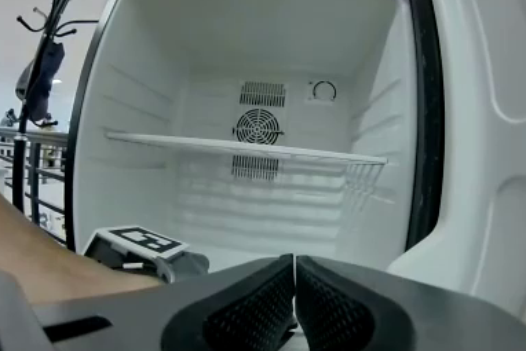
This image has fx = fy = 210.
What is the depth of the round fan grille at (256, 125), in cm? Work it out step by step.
Real span ~ 8.9 cm
Endpoints: (236, 123), (280, 128)
Span in pixels = sqrt((280 - 236)**2 + (128 - 123)**2) = 44 px
Distance = focal length * real span / span in pixels = 210 * 8.9 / 44 = 42.5 cm
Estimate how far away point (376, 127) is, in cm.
26.7
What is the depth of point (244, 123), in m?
0.410
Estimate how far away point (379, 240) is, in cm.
22.0
